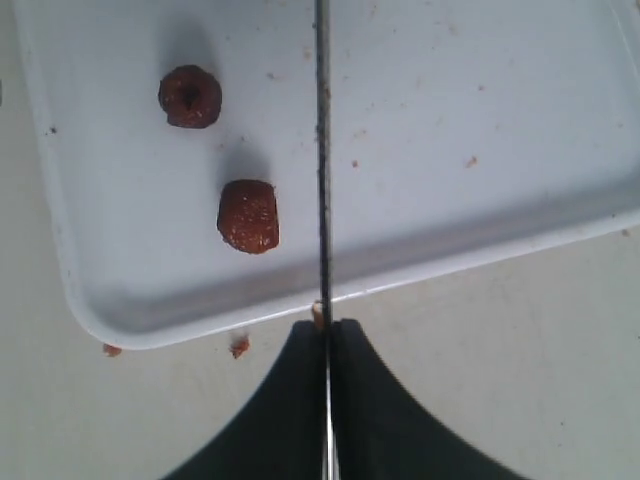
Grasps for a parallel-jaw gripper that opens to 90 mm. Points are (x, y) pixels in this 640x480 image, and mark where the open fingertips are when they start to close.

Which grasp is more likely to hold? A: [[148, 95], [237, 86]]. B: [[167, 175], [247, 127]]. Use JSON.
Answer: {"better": "A", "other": "misses"}

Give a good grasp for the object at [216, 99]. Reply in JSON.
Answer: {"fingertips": [[146, 134], [240, 72]]}

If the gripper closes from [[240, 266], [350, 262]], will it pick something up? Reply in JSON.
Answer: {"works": false, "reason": "slips"}

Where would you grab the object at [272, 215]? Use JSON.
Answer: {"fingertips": [[195, 220], [304, 217]]}

